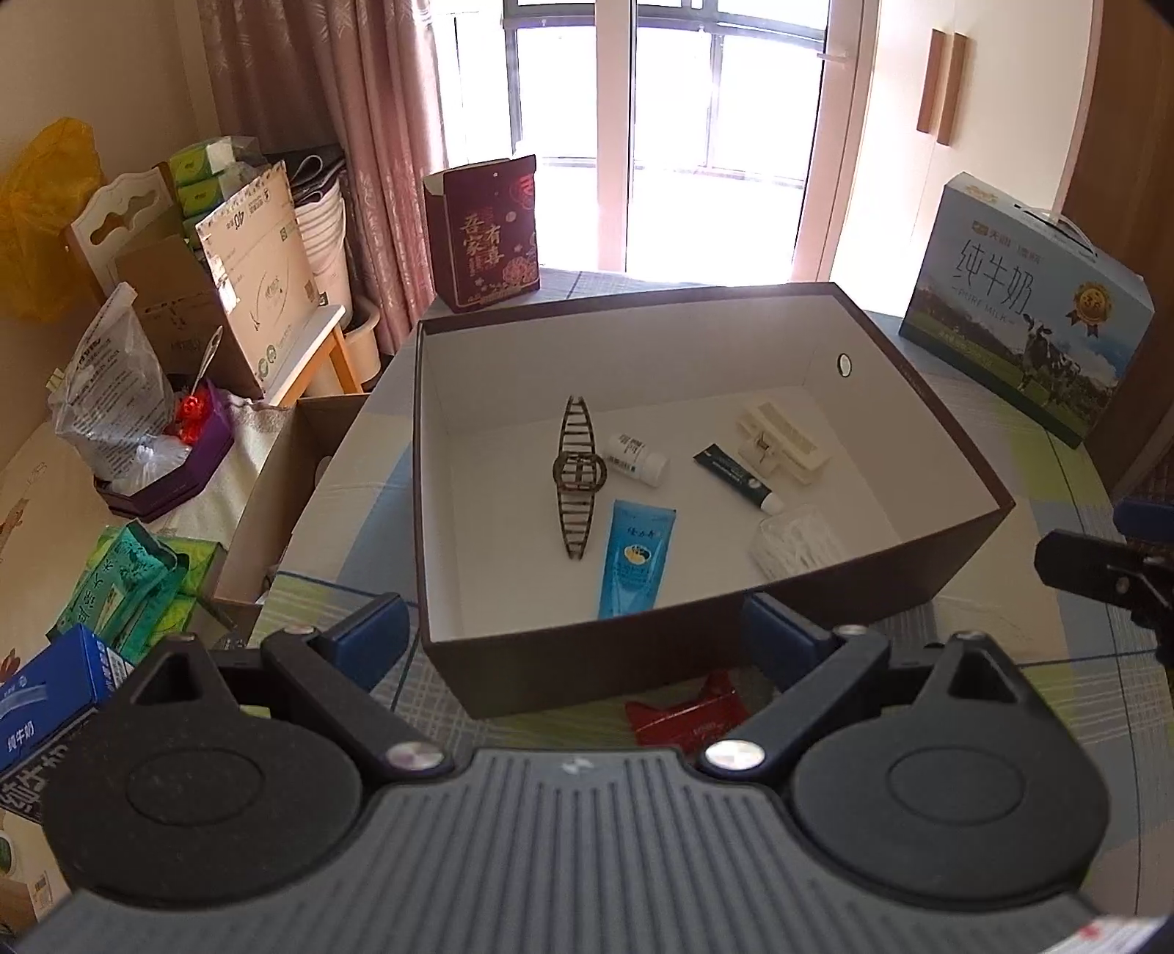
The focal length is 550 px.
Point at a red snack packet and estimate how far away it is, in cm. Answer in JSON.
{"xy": [695, 723], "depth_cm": 27.9}
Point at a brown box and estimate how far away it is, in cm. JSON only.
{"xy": [666, 369], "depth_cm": 45.2}
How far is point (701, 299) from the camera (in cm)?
40.6
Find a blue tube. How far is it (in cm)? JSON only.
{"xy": [637, 544], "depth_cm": 37.8}
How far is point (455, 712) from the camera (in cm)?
30.9
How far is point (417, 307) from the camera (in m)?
1.609
